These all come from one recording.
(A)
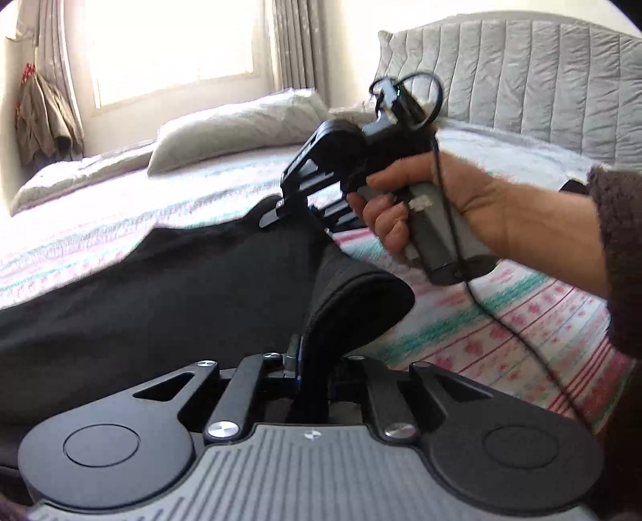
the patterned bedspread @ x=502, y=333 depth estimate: 0.179 m
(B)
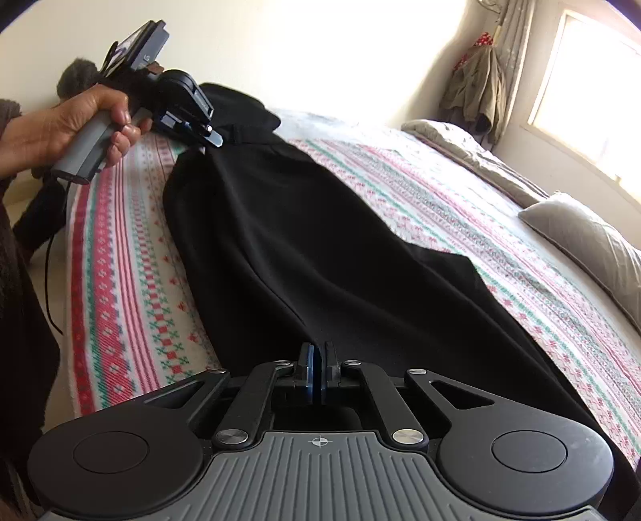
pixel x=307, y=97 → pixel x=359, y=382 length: 1.725 m
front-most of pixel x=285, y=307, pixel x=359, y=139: pixel x=285, y=307
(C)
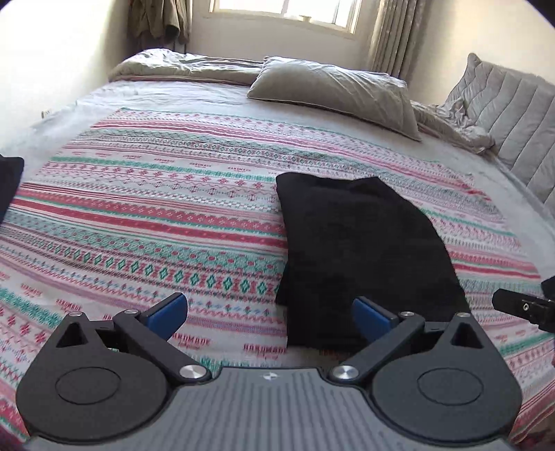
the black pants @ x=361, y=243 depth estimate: 0.275 m
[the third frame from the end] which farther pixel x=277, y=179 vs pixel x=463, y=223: pixel x=277, y=179
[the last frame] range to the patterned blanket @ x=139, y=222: 0.295 m
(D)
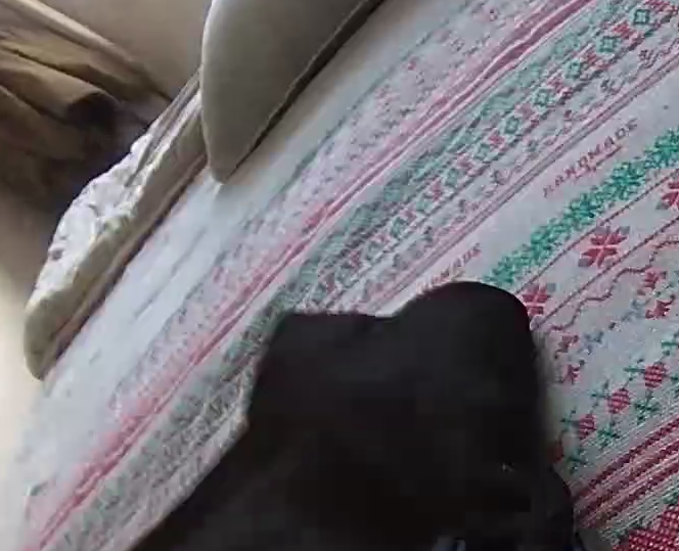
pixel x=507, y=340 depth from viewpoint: 0.172 m
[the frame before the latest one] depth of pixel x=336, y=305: 0.206 m
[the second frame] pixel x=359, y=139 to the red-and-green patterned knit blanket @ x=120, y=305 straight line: 0.762 m
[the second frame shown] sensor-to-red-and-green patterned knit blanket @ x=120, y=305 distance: 0.164 m
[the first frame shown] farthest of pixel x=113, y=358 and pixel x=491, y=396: pixel x=113, y=358
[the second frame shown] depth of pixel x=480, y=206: 0.641 m
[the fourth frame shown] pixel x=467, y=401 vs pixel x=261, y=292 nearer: pixel x=467, y=401
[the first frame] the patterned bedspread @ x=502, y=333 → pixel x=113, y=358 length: 0.272 m
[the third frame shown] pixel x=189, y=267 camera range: 0.261 m
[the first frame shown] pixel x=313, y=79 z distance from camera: 2.174 m
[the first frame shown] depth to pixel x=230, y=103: 2.110 m
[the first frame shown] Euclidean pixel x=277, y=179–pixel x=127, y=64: 2.379 m
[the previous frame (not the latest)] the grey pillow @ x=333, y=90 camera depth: 0.765 m
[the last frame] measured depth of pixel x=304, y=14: 0.724 m
